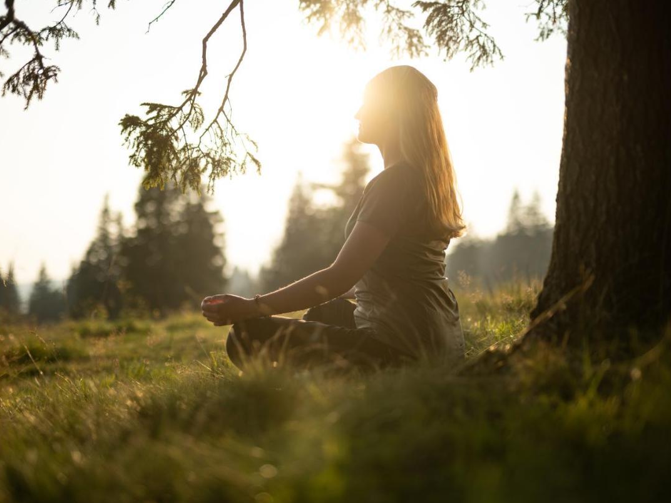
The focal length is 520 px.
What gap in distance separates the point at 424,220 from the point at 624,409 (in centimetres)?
149

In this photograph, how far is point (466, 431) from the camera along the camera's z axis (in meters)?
1.84

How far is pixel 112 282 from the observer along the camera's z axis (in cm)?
2559

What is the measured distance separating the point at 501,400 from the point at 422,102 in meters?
1.93

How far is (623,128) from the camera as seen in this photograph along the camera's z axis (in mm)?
2721

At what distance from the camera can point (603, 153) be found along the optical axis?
278cm

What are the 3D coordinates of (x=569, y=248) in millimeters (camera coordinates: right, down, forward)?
(1288, -19, 2897)

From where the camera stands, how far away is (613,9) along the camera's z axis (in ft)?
9.09

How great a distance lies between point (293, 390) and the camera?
218 centimetres

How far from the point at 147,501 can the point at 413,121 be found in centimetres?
248

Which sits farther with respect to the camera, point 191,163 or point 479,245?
point 479,245

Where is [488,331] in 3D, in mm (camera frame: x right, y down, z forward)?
(1445, 760, 4979)

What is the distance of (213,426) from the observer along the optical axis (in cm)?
210

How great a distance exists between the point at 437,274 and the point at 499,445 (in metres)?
1.60

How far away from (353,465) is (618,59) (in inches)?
96.4

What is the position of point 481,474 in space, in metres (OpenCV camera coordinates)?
(0.43, 0.66, 1.57)

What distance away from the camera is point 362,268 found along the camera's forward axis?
116 inches

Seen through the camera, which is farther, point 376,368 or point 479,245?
point 479,245

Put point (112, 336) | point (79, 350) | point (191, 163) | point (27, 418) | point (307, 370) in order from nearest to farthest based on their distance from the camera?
point (307, 370) → point (27, 418) → point (191, 163) → point (112, 336) → point (79, 350)

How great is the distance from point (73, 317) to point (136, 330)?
601 cm

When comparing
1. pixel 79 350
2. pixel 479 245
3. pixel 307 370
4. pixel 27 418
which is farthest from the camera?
pixel 479 245

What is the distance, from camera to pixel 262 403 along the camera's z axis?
2.17m

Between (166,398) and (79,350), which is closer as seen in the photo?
(166,398)
